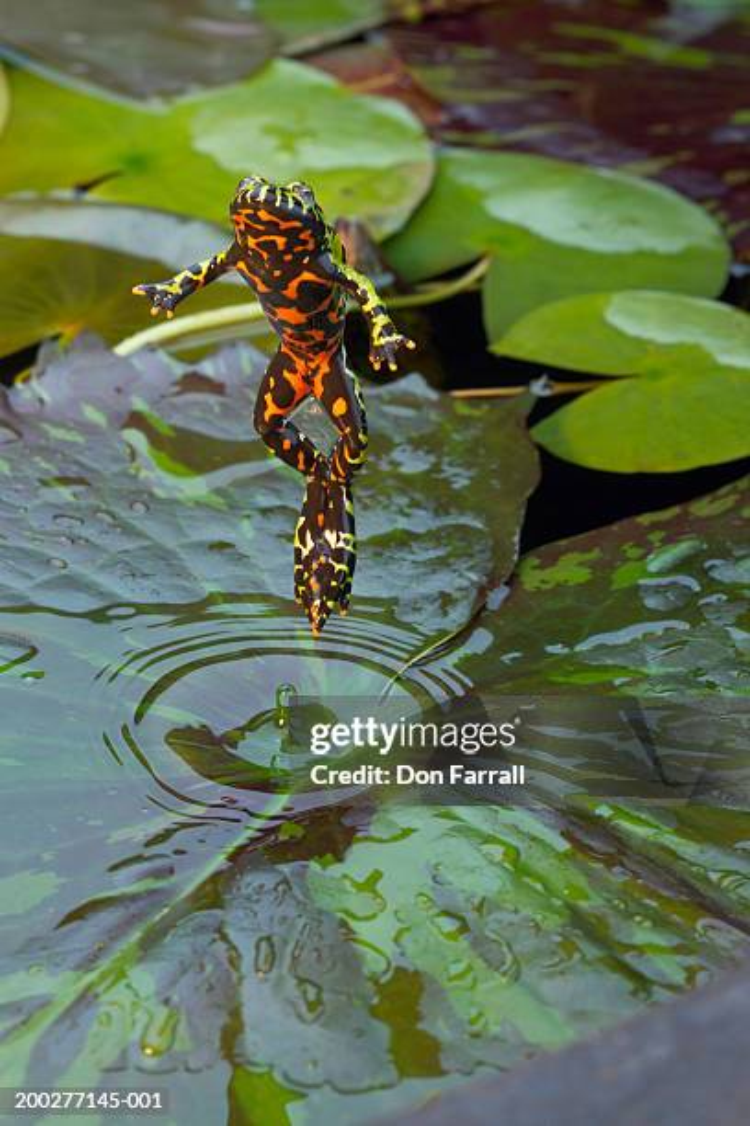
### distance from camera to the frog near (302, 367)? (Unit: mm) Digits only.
255

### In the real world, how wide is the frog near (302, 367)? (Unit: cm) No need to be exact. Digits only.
3

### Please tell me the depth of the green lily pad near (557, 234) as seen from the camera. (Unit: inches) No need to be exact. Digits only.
17

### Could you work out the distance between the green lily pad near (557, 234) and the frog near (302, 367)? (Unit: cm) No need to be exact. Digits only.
18

